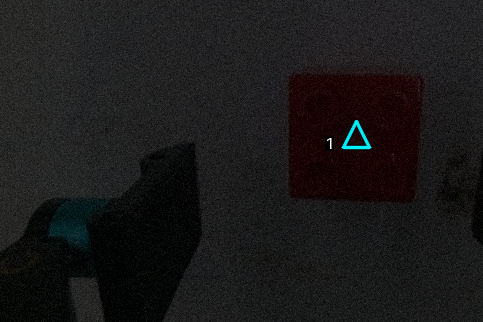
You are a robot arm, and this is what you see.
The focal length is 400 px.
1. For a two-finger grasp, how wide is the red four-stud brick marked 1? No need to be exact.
29 mm
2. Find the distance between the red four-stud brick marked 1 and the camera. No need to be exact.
92 mm
